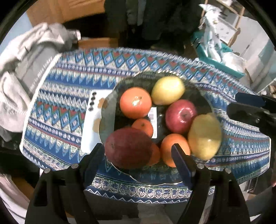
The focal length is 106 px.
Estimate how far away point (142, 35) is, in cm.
39.4
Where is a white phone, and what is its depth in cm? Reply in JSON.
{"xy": [91, 120], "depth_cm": 23.1}
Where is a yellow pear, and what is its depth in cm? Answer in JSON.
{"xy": [168, 90], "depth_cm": 20.3}
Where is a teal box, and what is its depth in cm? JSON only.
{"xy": [219, 57], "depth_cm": 38.4}
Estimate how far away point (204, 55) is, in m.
0.36
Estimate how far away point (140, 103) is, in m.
0.20
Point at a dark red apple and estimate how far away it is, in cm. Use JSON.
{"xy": [128, 148], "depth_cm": 13.8}
